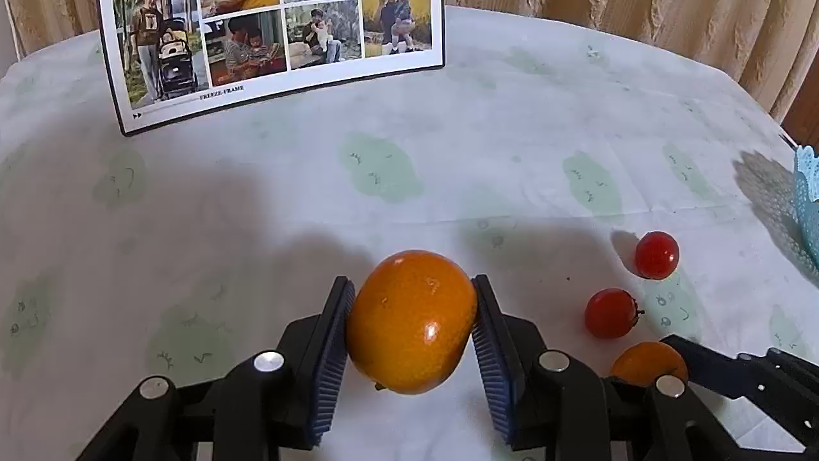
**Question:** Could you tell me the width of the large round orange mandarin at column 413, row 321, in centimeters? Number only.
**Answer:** 3

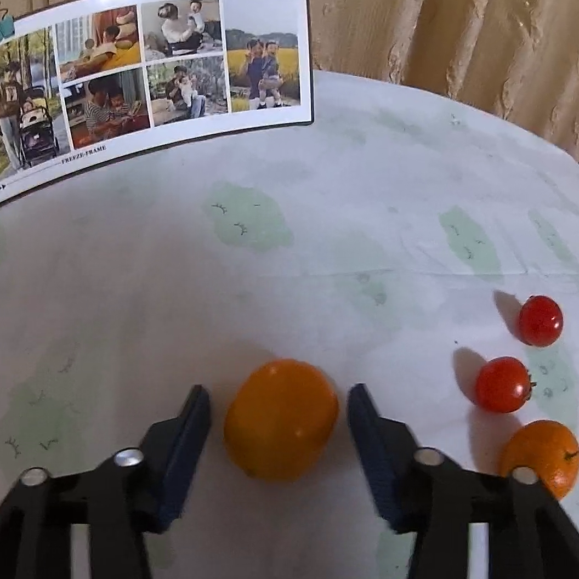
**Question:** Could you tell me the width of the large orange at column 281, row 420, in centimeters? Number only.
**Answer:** 3

